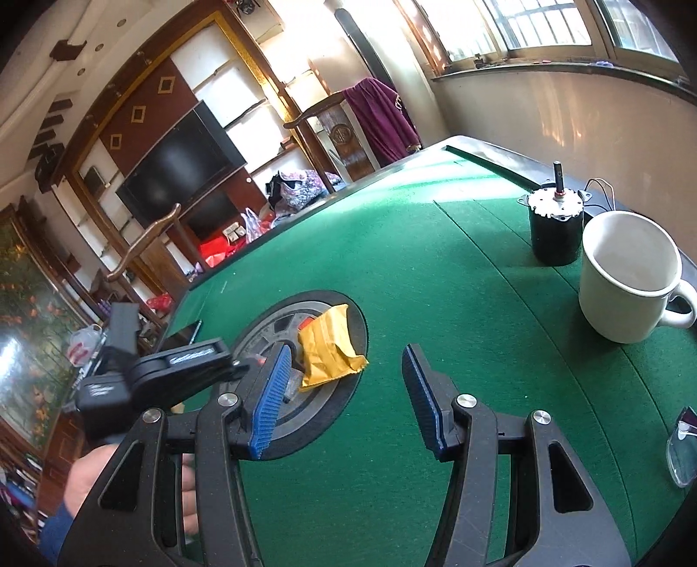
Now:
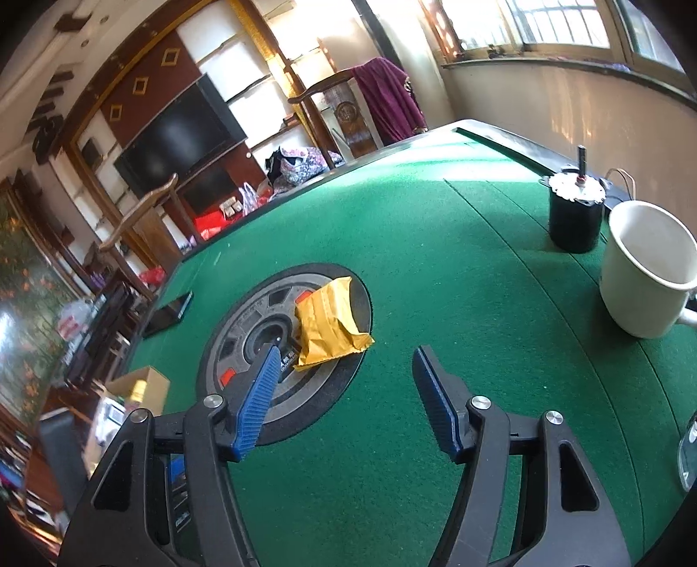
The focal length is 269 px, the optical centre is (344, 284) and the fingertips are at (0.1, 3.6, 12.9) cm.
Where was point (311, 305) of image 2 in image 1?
[312, 331]
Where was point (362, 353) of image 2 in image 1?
[359, 373]
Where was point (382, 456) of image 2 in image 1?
[378, 464]
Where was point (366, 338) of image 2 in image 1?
[362, 360]
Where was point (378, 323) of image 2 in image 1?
[373, 345]
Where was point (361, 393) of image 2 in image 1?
[359, 409]
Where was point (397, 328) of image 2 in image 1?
[390, 348]
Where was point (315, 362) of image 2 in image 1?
[317, 383]
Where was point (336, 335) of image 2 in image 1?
[334, 358]
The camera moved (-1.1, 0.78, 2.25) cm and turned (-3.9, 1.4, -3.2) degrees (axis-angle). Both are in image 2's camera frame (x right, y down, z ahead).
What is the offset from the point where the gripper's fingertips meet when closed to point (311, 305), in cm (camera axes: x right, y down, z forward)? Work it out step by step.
Match in image 1: (312, 331)
Lens distortion: small
Corrected for the turn = (312, 331) rotated by (3.9, -1.4, 3.2) degrees = (304, 310)
Parallax in x = 304 − 311 = -7 px, too small to triangulate
Depth ≈ 23.2 cm
Right of the camera = (x − centre x) × depth ÷ focal length = (311 − 344) × 23.2 ÷ 269 = -2.8 cm
Down from the camera = (y − centre y) × depth ÷ focal length = (305 − 284) × 23.2 ÷ 269 = 1.8 cm
Offset = (right, down, depth) − fingertips = (-2.8, 1.8, 23.2) − (0.1, 3.6, 12.9) = (-2.9, -1.8, 10.3) cm
Between the fingers? no
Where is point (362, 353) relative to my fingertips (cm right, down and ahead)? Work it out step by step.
Match in image 1: (359, 373)
Lens distortion: small
Corrected for the turn = (359, 373) rotated by (3.9, -1.4, 3.2) degrees = (348, 354)
Parallax in x = 348 − 362 = -14 px
Pixels from centre = 348 − 344 = 4 px
Depth = (focal length × move right − pixels from centre × move ahead) ÷ parallax = (269 × (-1.1) − 4 × 2.25) ÷ (-14) = (-295.9 − 9) ÷ (-14) = -304.9 ÷ (-14) = 21.8 cm
Right of the camera = (x − centre x) × depth ÷ focal length = (362 − 344) × 21.8 ÷ 269 = 1.5 cm
Down from the camera = (y − centre y) × depth ÷ focal length = (353 − 284) × 21.8 ÷ 269 = 5.6 cm
Offset = (right, down, depth) − fingertips = (1.5, 5.6, 21.8) − (0.1, 3.6, 12.9) = (1.4, 2.0, 8.9) cm
Between the fingers? no
